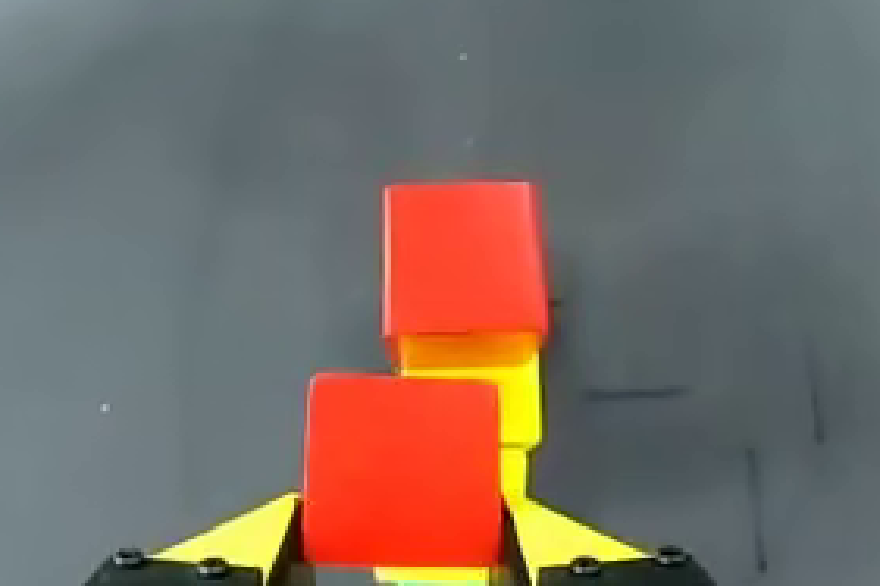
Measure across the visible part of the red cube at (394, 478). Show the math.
Real span ≈ 2.9 cm
Opposite edges: (306, 474), (499, 484)
Span in pixels = √((499 - 306)² + (484 - 474)²) = 193 px
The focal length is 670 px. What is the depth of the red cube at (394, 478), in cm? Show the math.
Distance from the camera = focal length × real span / span in pixels = 670 × 2.9 / 193 = 10.1 cm
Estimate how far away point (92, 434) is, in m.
0.225
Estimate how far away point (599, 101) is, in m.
0.274
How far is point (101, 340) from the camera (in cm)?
24.0
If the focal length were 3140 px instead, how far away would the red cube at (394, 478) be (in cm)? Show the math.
Distance from the camera = focal length × real span / span in pixels = 3140 × 2.9 / 193 = 47.2 cm
